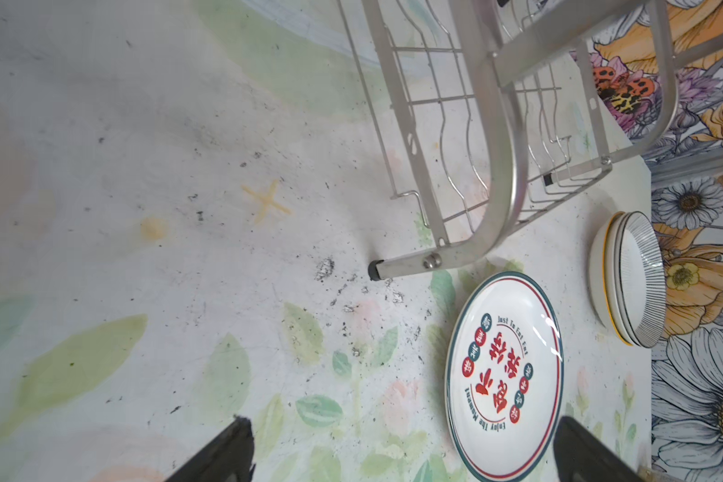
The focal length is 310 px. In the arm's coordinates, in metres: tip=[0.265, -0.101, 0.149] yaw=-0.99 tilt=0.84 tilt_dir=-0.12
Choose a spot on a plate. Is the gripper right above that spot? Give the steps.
Plate: at (503, 391)
Spot straight below the gripper: (279, 370)
Error right in the picture ≈ 0.228 m
Error up in the picture ≈ -0.043 m
Picture right, in the arm's axes = (cos(yaw), sin(yaw)) = (cos(-0.99), sin(-0.99)) = (0.549, -0.836)
Picture up, in the arm's axes = (-sin(yaw), cos(yaw)) = (0.836, 0.549)
Move = error right × picture right + error up × picture up = 0.228 × (0.549, -0.836) + (-0.043) × (0.836, 0.549) = (0.089, -0.214) m
New position = tip + move = (0.265, -0.101) + (0.089, -0.214) = (0.354, -0.315) m
Length of the move = √(0.089² + (-0.214)²) = 0.232 m
Lined up (within 0.02 m)? 0.232 ≥ 0.02, so no
